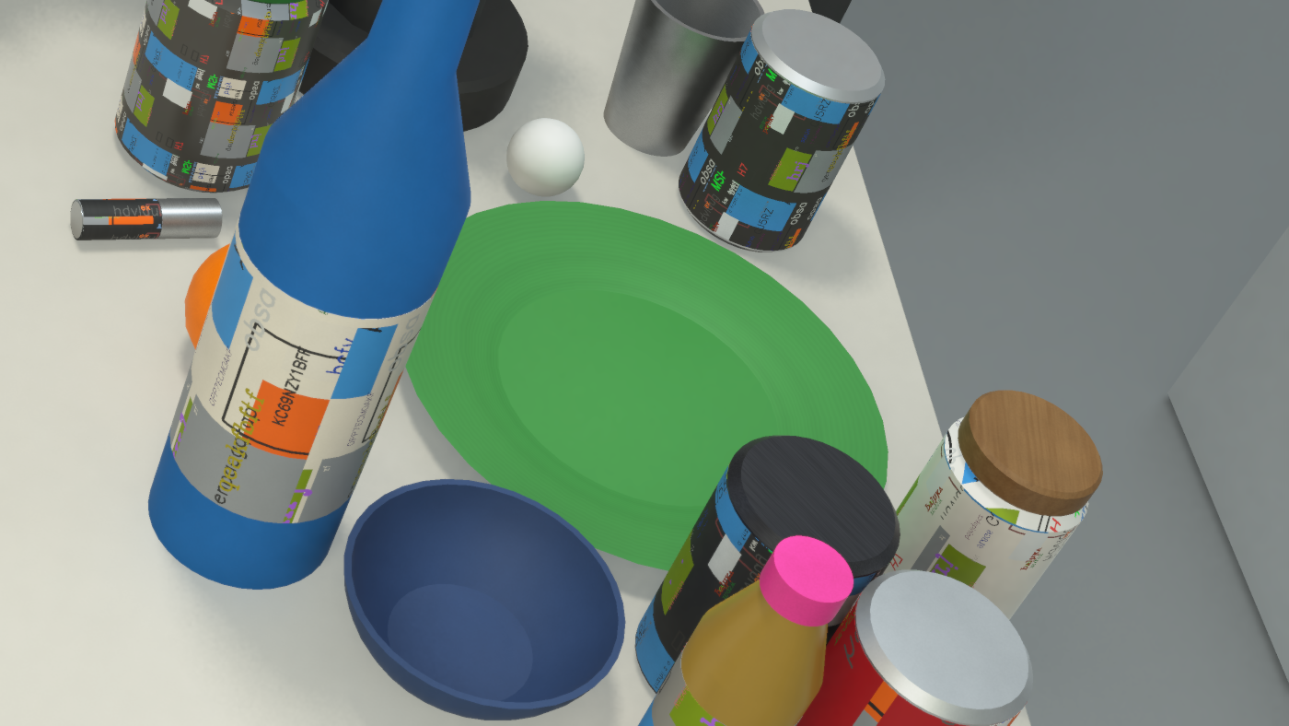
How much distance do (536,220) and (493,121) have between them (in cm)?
9.7

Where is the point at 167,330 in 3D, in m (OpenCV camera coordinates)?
(-0.208, -0.014, 0.952)

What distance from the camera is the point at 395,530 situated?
2.898ft

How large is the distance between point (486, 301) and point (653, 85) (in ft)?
0.61

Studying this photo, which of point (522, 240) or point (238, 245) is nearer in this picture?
point (238, 245)

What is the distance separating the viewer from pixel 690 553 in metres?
0.87

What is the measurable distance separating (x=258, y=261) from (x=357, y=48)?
0.09m

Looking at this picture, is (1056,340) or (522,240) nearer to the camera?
(522,240)

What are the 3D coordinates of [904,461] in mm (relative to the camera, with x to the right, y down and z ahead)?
(128, 48, 1075)

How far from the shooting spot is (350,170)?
2.427 ft

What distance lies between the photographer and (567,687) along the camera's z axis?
2.822 ft

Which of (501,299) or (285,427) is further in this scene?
(501,299)

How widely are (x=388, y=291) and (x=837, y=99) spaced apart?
385 mm

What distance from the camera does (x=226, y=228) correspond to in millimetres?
1015

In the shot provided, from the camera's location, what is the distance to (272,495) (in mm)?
828

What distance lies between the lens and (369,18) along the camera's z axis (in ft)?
3.62

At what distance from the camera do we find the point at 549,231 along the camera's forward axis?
1081 mm
